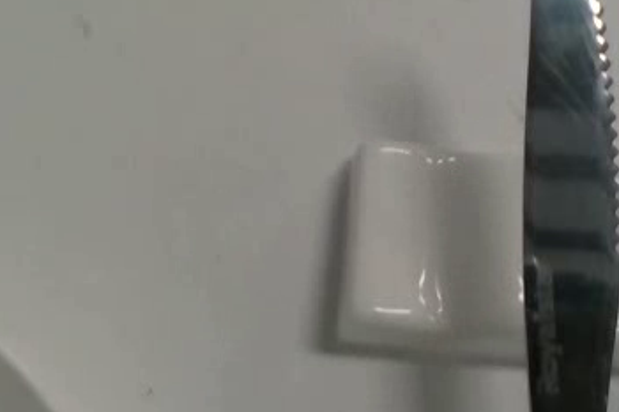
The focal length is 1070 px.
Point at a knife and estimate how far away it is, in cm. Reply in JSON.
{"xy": [572, 267], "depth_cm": 16.9}
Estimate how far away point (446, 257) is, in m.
0.216
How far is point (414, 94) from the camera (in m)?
0.238
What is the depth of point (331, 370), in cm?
22.7
